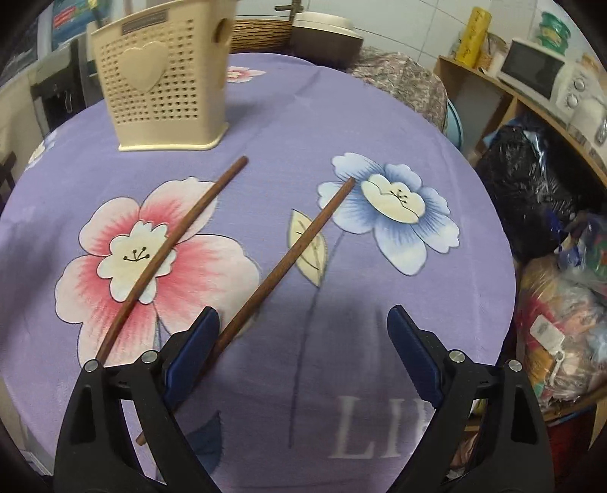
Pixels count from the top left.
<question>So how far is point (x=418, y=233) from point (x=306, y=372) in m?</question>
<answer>approx. 0.144 m</answer>
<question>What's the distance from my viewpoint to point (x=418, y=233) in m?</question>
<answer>approx. 0.183 m</answer>
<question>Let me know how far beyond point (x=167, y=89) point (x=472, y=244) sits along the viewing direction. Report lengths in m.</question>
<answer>approx. 0.038 m</answer>
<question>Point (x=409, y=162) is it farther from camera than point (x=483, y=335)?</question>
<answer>yes</answer>
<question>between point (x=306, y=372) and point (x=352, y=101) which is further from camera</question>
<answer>point (x=352, y=101)</answer>
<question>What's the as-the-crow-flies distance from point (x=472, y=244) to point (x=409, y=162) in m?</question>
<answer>approx. 0.124 m</answer>
